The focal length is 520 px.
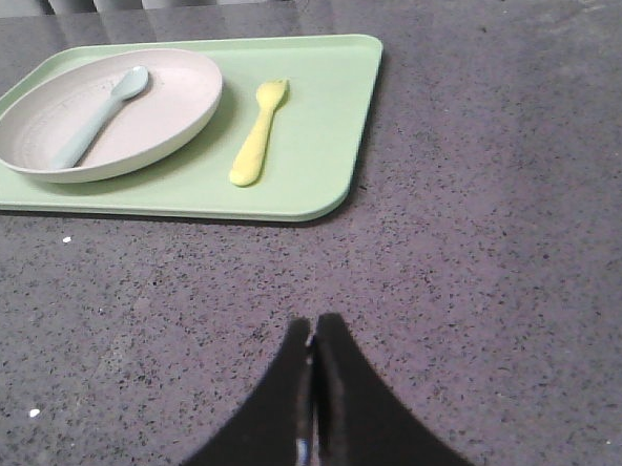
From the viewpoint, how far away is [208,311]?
305 millimetres

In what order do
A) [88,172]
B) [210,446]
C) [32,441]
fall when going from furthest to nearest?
[88,172], [32,441], [210,446]

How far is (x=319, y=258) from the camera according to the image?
32.2 centimetres

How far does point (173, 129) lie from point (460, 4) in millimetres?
347

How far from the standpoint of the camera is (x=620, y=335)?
25.6 cm

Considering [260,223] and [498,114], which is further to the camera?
[498,114]

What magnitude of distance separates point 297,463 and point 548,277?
0.848ft

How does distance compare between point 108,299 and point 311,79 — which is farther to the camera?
point 311,79

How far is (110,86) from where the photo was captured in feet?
1.692

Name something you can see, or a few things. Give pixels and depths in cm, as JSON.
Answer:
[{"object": "plate", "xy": [153, 117], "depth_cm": 46.7}, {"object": "tray", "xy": [327, 132], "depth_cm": 41.7}]

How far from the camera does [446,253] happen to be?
1.016 feet

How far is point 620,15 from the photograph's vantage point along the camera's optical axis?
49.1 centimetres

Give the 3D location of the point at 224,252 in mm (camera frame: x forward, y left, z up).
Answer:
(338, 57, -13)

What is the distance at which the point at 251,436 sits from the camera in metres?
0.071

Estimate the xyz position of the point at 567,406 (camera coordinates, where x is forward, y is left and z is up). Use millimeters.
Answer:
(236, -115, -77)

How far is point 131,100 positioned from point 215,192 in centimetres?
17.9

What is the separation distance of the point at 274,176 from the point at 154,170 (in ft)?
0.332

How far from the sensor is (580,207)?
321 millimetres
